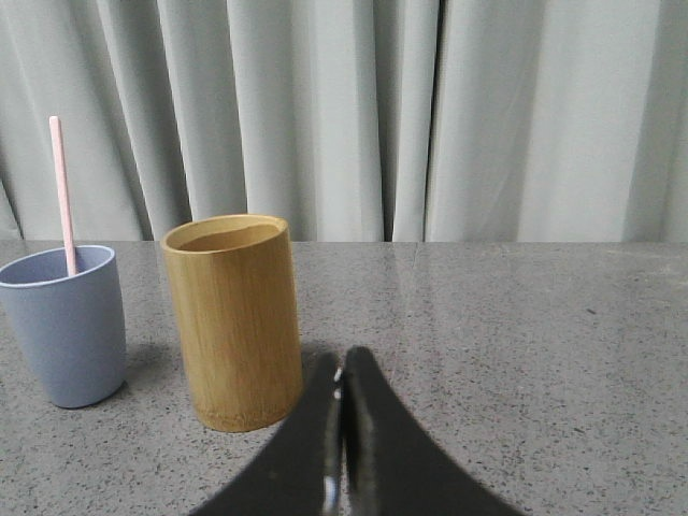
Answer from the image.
[request] What gripper opening do I need for the holder? Reply in plain English.
[reply] I'd put it at 76 millimeters.
[request] What's the span of the holder along its longest direction? Reply in plain English.
[reply] Roughly 149 millimeters at its longest.
[request] Who is nearer to the camera, the holder or the chopstick? Reply in plain English.
[reply] The holder, I think.
